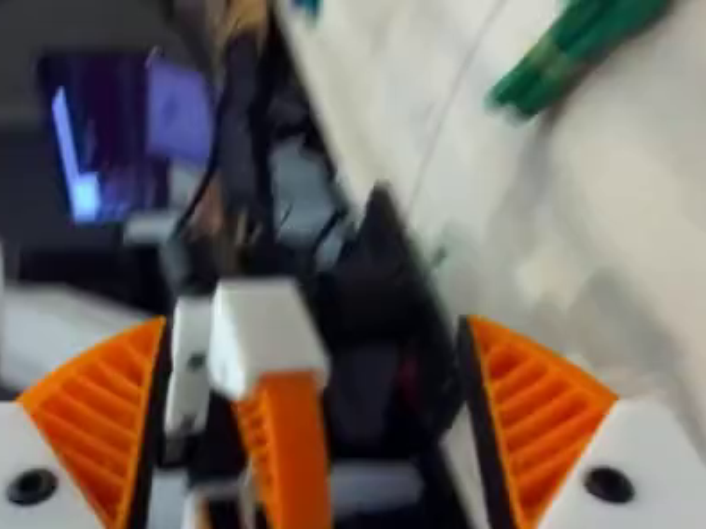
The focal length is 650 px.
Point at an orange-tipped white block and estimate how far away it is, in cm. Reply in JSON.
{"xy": [258, 340], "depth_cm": 23.7}
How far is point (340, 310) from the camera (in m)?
0.451
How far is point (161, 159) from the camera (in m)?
2.218
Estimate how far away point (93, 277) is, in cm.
35.5
